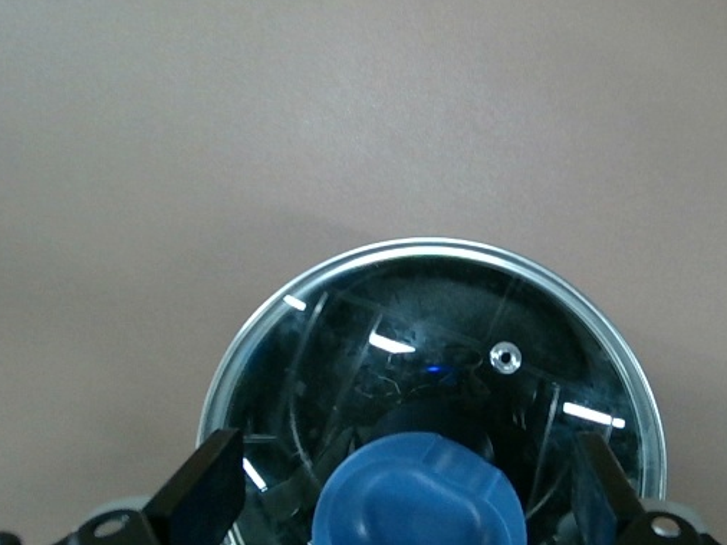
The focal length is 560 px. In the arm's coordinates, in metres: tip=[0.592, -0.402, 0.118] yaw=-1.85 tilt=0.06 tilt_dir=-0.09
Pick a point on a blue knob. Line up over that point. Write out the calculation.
Blue knob: pixel (421, 512)
Where the gripper would land: (410, 442)
Gap right in the picture ≈ 0.003 m
Gap up in the picture ≈ -0.018 m
Picture right, in the arm's axes = (cos(yaw), sin(yaw)) = (cos(-1.85), sin(-1.85)) = (-0.276, -0.961)
Picture up, in the arm's axes = (-sin(yaw), cos(yaw)) = (0.961, -0.276)
Move = gap right × picture right + gap up × picture up = 0.003 × (-0.276, -0.961) + (-0.018) × (0.961, -0.276) = (-0.018, 0.002) m
Goal = tip + move = (0.592, -0.402) + (-0.018, 0.002) = (0.574, -0.400) m
Length of the move = √((-0.018)² + 0.002²) = 0.018 m
Lined up to begin with (within 0.02 m)? 0.018 < 0.02, so yes
